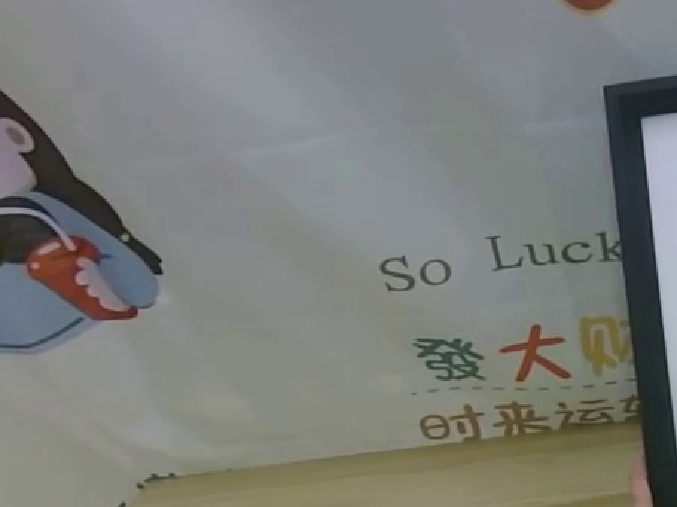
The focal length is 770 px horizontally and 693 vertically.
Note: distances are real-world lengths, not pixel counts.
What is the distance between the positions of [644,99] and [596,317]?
8.18 inches

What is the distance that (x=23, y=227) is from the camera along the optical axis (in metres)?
0.677

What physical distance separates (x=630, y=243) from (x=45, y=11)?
375mm

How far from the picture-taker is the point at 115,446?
77.0 centimetres

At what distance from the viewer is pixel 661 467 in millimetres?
438

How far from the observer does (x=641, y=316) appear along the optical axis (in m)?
0.443

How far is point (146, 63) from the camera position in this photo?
539mm

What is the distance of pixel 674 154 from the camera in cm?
44.8

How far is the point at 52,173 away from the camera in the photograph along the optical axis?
0.630 m

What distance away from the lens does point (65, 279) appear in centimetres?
68.9

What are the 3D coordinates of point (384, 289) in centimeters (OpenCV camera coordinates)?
(3.5, 3.0, 60.1)

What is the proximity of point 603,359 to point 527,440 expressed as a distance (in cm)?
14.2

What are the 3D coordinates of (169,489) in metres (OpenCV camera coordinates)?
(-0.162, 0.257, 0.789)

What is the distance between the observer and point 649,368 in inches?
17.30

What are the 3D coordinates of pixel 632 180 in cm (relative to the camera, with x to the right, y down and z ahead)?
(17.5, -5.2, 45.0)
